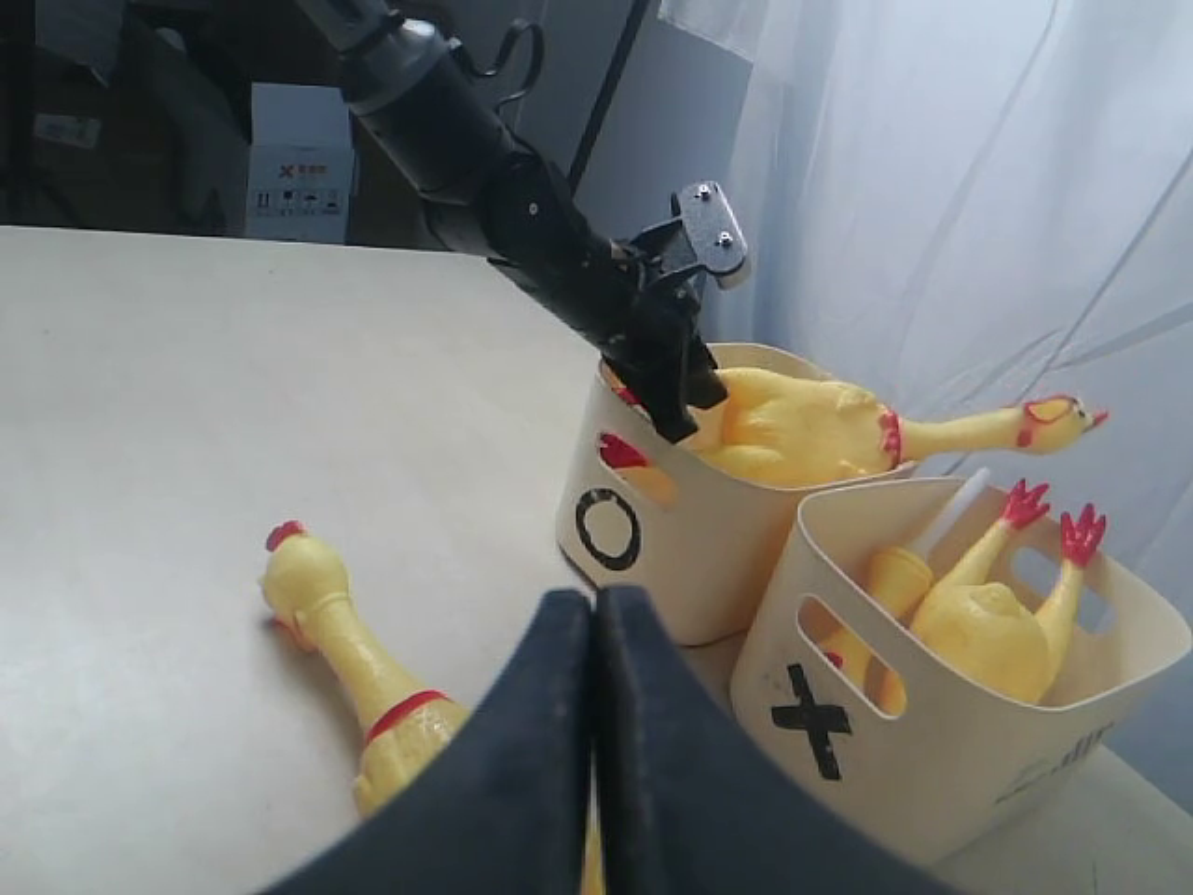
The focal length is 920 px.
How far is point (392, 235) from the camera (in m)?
1.950
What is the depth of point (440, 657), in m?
0.550
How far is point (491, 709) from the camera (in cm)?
8.6
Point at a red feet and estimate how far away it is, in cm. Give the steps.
Position in the image: (1078, 536)
Edges: (1083, 508), (1083, 567)
Size in the image = 567 − 508 = 59 px
Physical size ≈ 4.3 cm
Distance = focal length × physical size / size in the image = 920 × 4.3 / 59 = 67.1 cm
